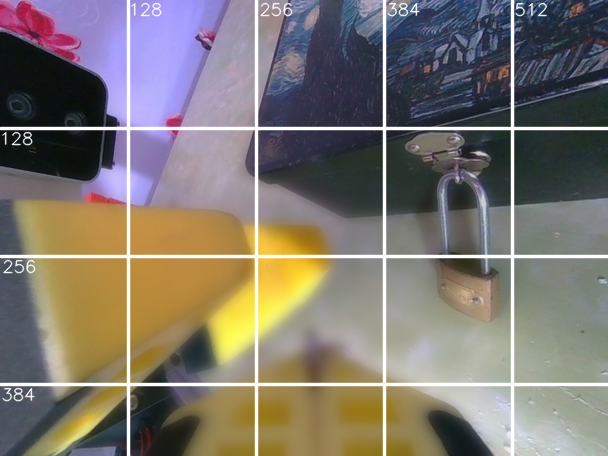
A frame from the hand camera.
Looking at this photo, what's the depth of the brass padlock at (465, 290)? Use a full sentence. The distance between the lens and the brass padlock at (465, 290) is 17.1 cm.
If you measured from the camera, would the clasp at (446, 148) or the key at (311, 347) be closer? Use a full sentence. Between the clasp at (446, 148) and the key at (311, 347), the one that comes first in depth is the key.
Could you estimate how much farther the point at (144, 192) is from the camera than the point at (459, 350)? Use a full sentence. The difference in camera distance, the point at (144, 192) minus the point at (459, 350), is 48.6 cm.
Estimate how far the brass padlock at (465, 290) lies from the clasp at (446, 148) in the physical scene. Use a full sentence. In the real scene, the clasp at (446, 148) and the brass padlock at (465, 290) are separated by 7.0 cm, point to point.
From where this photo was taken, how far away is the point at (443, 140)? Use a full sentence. The picture puts the point at (443, 140) at a depth of 13.4 cm.
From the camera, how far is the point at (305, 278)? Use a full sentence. The distance between the lens and the point at (305, 278) is 12.7 cm.
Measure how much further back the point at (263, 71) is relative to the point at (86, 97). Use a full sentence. The camera's distance to the point at (263, 71) is greater than its distance to the point at (86, 97) by 30.9 cm.
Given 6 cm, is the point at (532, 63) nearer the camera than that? nope
